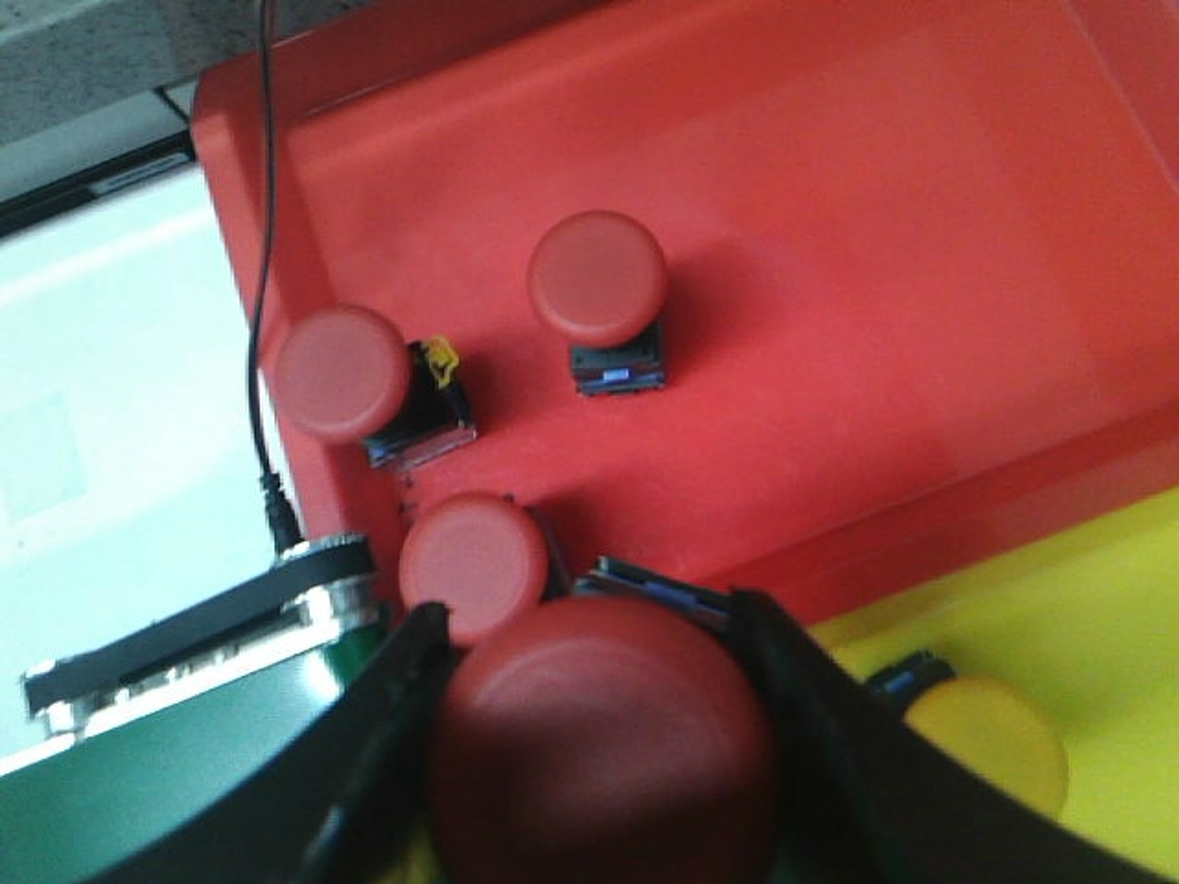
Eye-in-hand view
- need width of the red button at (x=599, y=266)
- Approx. 1.5 in.
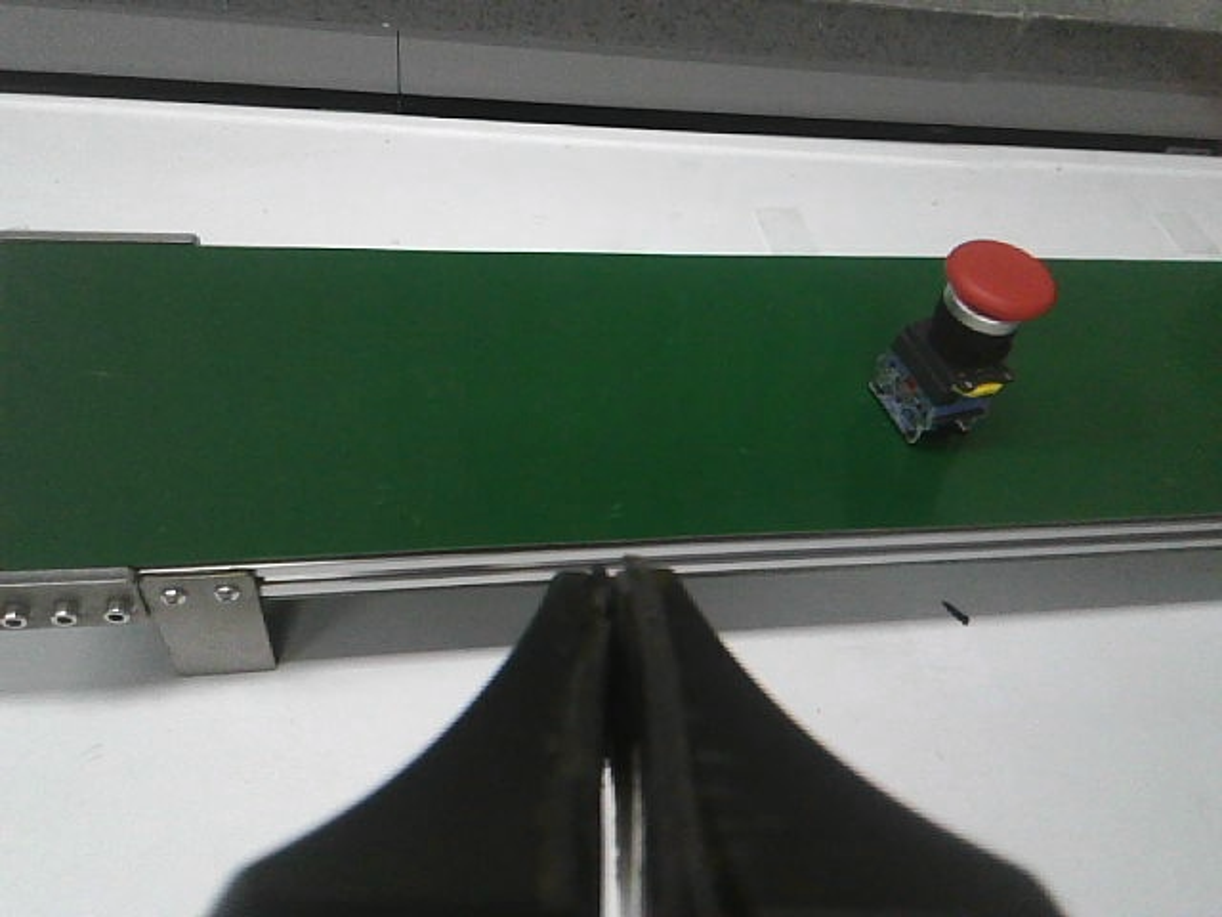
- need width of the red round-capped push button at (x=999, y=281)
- Approx. 1.4 in.
